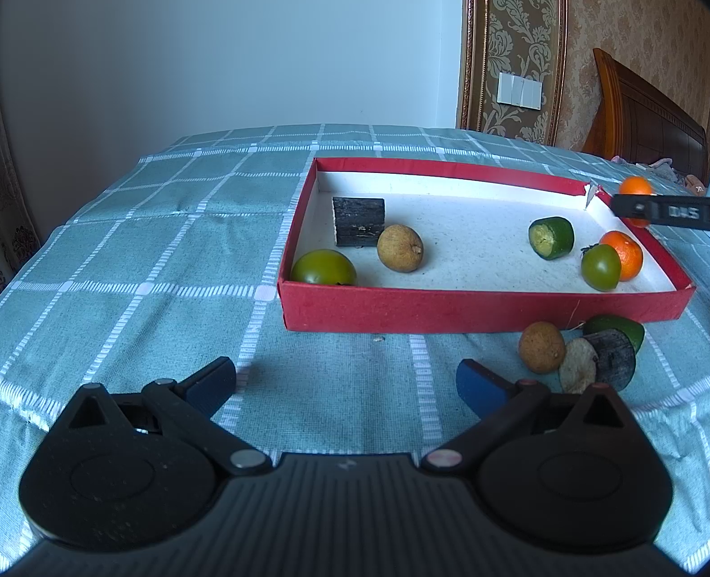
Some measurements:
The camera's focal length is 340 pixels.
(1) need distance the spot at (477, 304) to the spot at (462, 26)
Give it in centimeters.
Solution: 81.8
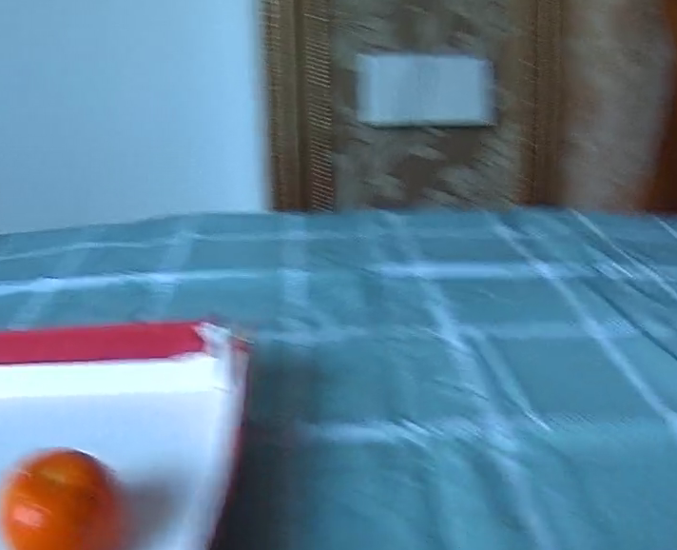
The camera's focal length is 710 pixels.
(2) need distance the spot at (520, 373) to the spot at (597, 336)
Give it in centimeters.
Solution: 7.8
